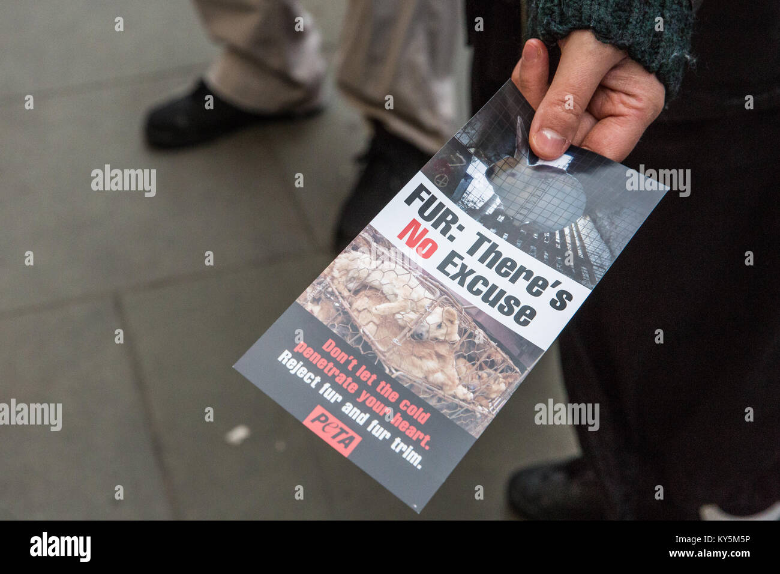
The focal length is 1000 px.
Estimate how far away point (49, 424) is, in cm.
118.8
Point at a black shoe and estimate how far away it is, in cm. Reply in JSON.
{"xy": [200, 119], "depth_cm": 148.6}
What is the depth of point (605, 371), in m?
0.876
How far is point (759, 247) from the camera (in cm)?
81.1
